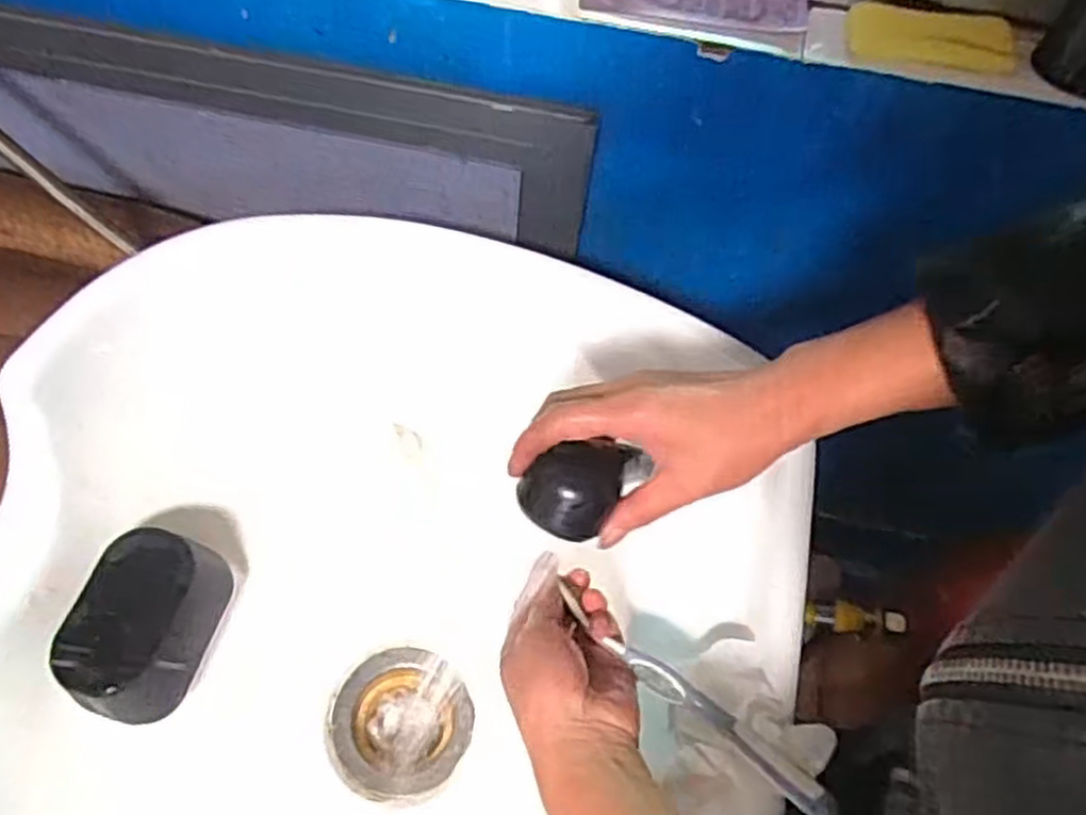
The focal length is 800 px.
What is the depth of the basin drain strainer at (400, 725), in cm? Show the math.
Endpoints: (401, 647), (401, 804)
Physical size: about 12.3 cm
Size in pixels = 804 - 647 = 157 px
Distance = focal length * physical size / size in pixels = 800 * 12.3 / 157 = 62.7 cm
